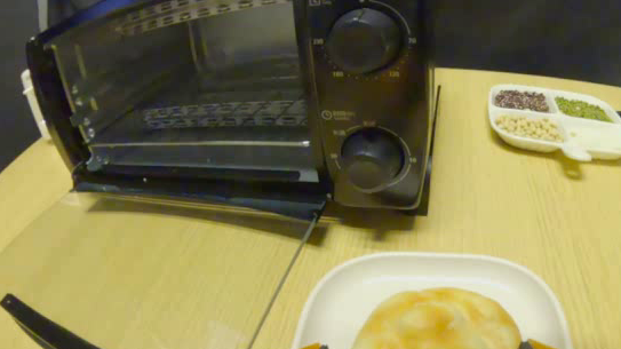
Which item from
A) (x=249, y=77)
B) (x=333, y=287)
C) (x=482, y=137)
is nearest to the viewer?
(x=333, y=287)

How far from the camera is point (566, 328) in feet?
0.487

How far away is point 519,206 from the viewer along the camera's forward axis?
0.828 feet

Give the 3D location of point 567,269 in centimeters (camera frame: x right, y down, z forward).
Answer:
(16.7, 7.0, 18.9)

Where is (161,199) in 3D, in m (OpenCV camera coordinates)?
(-0.137, 0.022, 0.312)

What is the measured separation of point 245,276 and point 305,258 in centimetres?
4.6

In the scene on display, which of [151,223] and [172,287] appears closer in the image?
[172,287]

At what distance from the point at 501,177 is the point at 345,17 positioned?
0.699 ft

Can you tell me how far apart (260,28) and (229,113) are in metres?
0.173

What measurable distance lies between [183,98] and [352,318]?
342mm

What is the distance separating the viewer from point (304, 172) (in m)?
0.273

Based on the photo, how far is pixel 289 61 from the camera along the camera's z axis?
45.8cm

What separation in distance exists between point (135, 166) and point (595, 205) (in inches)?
16.14

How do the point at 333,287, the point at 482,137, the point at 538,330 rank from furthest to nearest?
the point at 482,137 → the point at 333,287 → the point at 538,330

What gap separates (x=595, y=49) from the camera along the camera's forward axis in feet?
1.555

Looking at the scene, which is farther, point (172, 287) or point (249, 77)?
point (249, 77)

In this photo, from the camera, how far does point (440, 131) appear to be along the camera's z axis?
372 millimetres

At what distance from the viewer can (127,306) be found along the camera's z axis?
0.235 metres

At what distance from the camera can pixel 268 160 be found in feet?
0.967

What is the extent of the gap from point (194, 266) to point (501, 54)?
0.598 metres

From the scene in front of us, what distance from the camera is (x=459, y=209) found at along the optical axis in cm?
26.4

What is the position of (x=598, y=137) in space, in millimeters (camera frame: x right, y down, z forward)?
(295, -53, 295)
